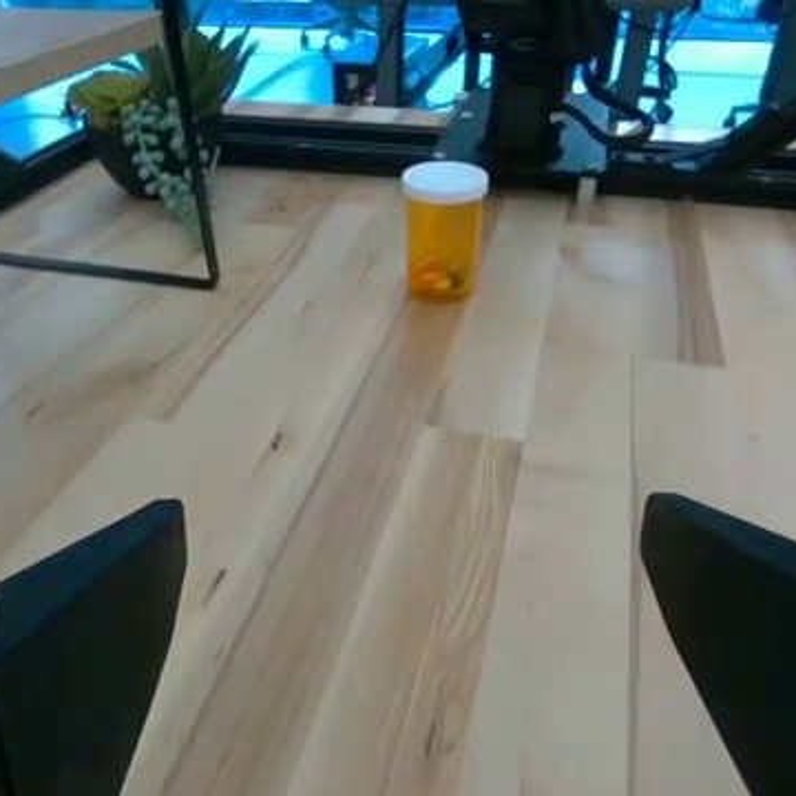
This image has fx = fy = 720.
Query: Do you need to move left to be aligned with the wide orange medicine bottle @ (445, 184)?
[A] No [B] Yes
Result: A
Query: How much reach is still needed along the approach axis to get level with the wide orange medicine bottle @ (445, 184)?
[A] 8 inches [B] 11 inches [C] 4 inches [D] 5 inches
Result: B
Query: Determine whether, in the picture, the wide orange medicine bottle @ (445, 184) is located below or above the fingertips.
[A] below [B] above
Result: B
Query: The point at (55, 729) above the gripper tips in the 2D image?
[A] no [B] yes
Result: A
